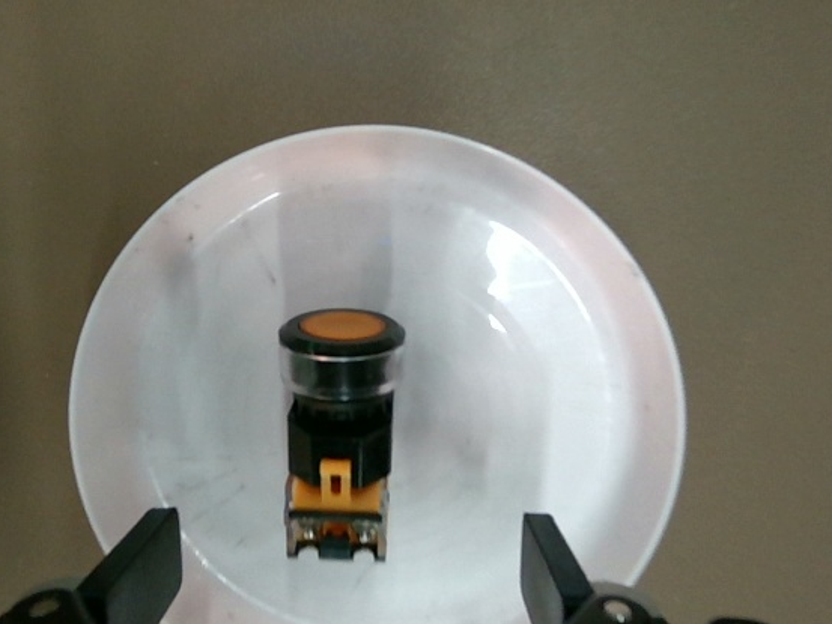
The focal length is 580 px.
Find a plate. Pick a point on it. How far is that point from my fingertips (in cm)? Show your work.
Where the fingertips would meet: at (356, 527), depth ~ 16.4 cm
Plate: at (539, 402), depth ~ 18.7 cm
Forward = object depth - fingertip depth = 18.7 - 16.4 = 2.3 cm
Right of the fingertips ~ 5.7 cm
Down from the fingertips ~ -3.2 cm
Total distance = sqrt(forward**2 + right**2 + down**2) = sqrt(2.3**2 + 5.7**2 + (-3.2)**2) = 6.9 cm
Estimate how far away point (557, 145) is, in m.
0.178
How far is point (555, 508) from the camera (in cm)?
19.3
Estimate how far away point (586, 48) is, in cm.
17.3
